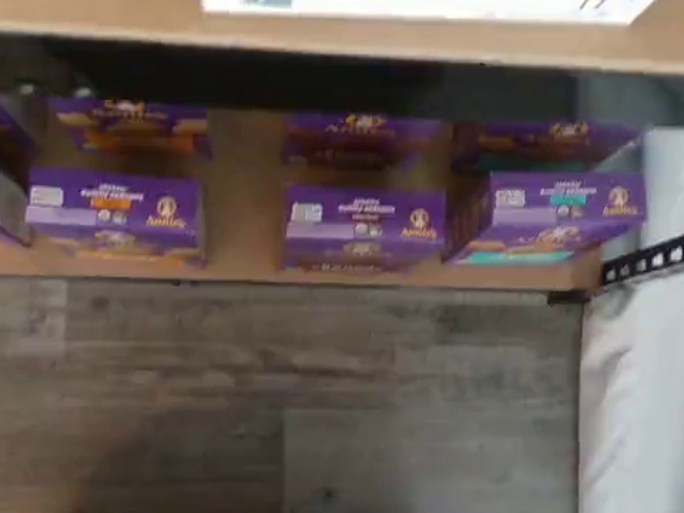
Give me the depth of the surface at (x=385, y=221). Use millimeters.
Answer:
approx. 737 mm
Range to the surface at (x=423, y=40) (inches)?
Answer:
approx. 11.4 in
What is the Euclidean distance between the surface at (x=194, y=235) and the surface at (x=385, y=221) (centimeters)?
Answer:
approx. 16.4 cm
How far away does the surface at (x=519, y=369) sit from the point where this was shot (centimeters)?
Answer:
approx. 101.0 cm
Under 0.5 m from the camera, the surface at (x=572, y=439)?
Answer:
no
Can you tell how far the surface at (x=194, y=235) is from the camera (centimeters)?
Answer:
approx. 73.5 cm
